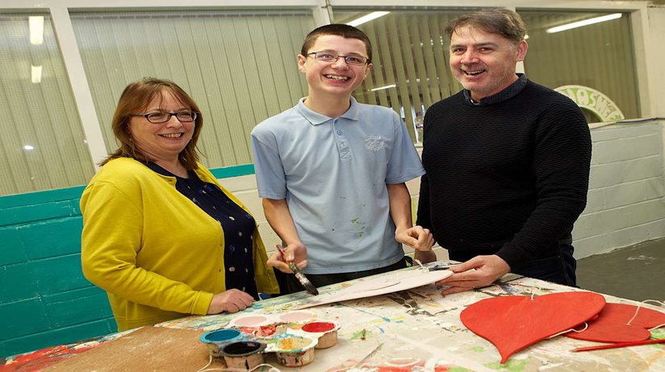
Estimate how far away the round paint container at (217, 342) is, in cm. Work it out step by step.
Edges: (209, 354), (240, 330)
Actual size ≈ 7.7 cm
Size in the image = √((240 - 209)² + (354 - 330)²) = 39 px
Focal length ≈ 490 px
Depth = focal length · actual size / size in the image = 490 · 7.7 / 39 = 96.7 cm
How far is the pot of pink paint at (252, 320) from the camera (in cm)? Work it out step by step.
Edges: (229, 322), (276, 319)
Actual size ≈ 10.8 cm
Size in the image = √((276 - 229)² + (322 - 319)²) = 47 px
Depth = focal length · actual size / size in the image = 490 · 10.8 / 47 = 112.6 cm
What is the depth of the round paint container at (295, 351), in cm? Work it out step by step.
Edges: (275, 352), (314, 352)
Actual size ≈ 7.1 cm
Size in the image = 314 - 275 = 39 px
Depth = focal length · actual size / size in the image = 490 · 7.1 / 39 = 89.2 cm
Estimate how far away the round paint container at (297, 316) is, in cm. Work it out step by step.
Edges: (279, 317), (314, 317)
Actual size ≈ 8.0 cm
Size in the image = 314 - 279 = 35 px
Depth = focal length · actual size / size in the image = 490 · 8.0 / 35 = 112.0 cm
